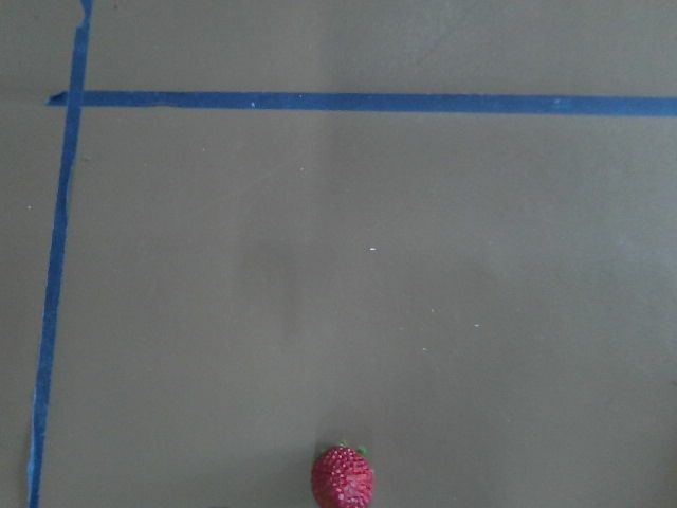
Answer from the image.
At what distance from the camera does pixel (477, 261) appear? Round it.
It's about 26 cm away.
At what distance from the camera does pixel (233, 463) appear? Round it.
It's about 27 cm away.
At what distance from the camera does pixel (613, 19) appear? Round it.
It's about 25 cm away.
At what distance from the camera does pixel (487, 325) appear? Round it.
It's about 25 cm away.
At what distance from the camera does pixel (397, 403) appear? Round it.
It's about 26 cm away.
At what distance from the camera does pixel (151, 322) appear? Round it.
It's about 28 cm away.
